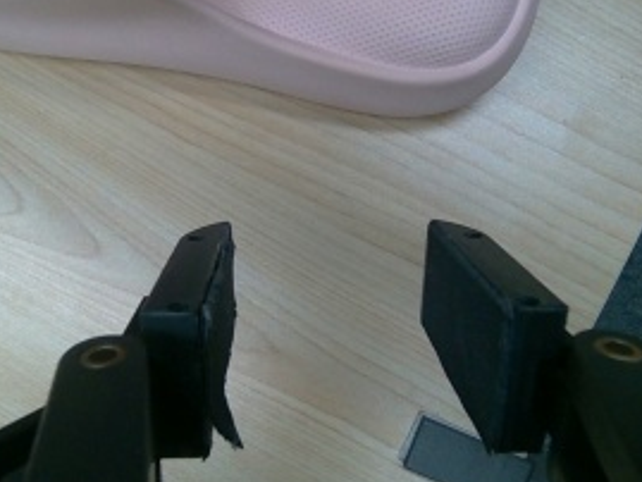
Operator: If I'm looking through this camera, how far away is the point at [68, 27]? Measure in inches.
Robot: 6.9 inches.
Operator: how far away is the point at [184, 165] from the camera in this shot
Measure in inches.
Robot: 8.0 inches.
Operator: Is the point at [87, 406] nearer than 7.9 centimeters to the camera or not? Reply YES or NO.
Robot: YES.
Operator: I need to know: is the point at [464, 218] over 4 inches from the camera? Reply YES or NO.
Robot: YES.
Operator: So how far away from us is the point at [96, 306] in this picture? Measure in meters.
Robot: 0.199 meters.
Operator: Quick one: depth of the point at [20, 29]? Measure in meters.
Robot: 0.177 meters.
